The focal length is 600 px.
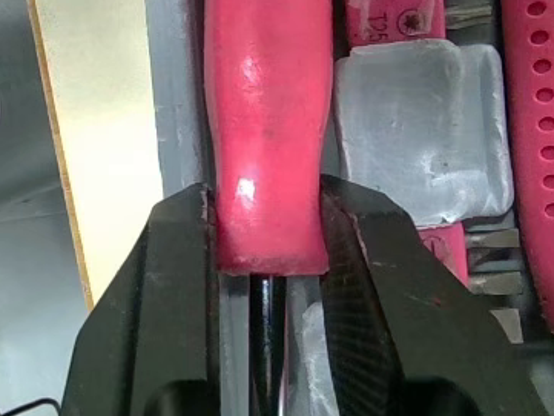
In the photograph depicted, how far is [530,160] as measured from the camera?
104 millimetres

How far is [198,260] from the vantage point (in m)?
0.073

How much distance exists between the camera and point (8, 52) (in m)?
0.214

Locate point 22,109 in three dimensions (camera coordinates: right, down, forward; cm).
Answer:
(-9.7, -3.7, 21.8)

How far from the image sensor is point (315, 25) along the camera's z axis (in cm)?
9.2

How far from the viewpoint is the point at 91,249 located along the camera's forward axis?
0.133 m

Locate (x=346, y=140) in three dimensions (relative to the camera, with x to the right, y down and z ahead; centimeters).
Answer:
(1.2, -1.2, 10.5)

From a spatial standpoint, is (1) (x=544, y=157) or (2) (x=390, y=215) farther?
(1) (x=544, y=157)

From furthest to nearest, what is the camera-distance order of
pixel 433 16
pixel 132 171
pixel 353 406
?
pixel 132 171
pixel 433 16
pixel 353 406

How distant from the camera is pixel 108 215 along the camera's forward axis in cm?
13.1

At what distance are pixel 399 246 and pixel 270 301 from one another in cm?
2.8

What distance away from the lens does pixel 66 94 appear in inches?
5.07

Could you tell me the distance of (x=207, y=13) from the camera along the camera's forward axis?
3.65 inches

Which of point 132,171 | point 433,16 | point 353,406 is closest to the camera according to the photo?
point 353,406

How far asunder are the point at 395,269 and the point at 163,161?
0.163 feet

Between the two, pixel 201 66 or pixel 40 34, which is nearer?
pixel 201 66

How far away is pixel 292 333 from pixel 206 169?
0.112 feet

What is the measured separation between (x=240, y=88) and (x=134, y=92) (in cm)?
4.4

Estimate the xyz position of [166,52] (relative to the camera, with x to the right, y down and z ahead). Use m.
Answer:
(-0.020, -0.027, 0.104)

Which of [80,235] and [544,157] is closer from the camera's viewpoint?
[544,157]

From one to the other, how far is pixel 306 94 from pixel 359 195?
0.017 meters

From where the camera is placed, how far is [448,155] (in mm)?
106
